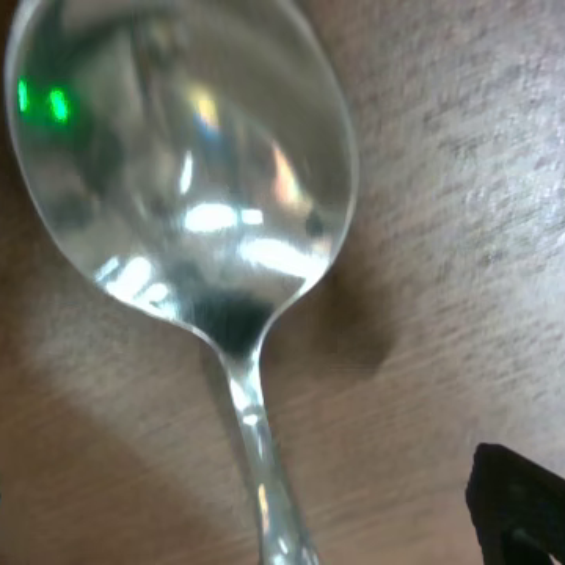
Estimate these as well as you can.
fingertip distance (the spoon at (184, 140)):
6 cm
